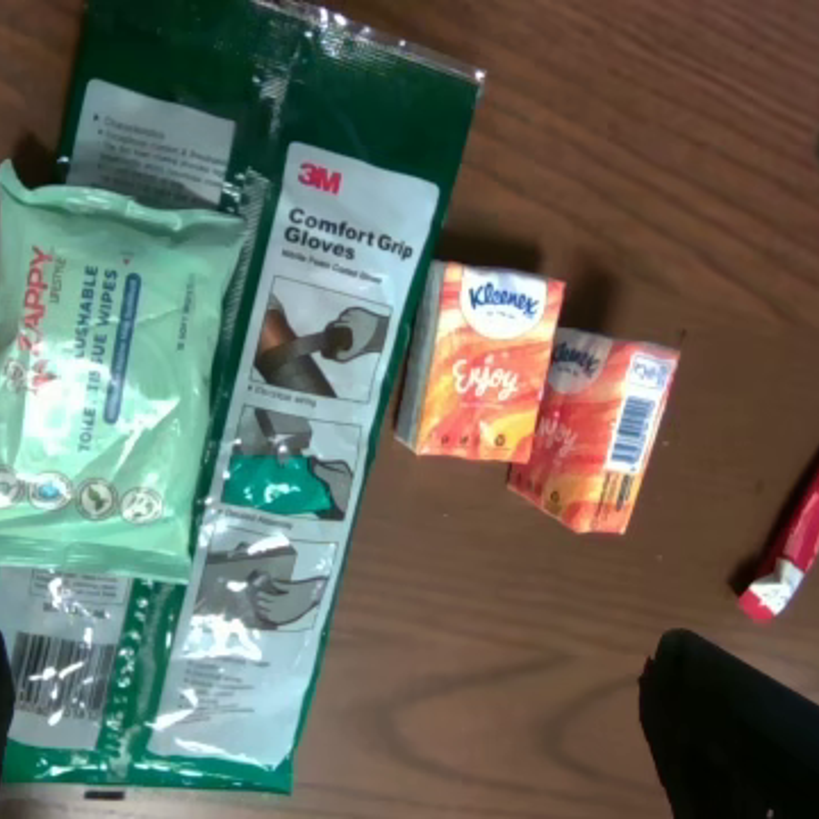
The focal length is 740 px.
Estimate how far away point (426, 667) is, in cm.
33.9
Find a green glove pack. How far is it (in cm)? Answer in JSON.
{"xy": [278, 117], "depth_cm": 25.5}
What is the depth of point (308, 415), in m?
0.275
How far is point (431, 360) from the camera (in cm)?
27.3
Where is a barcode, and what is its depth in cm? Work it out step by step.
Location: (60, 667)
Edge pixels: (55, 713), (65, 640)
Apparent size = sqrt((65 - 55)^2 + (713 - 640)^2) = 74 px
Real size ≈ 2.9 cm
Depth = focal length * real size / apparent size = 740 * 2.9 / 74 = 29.0 cm
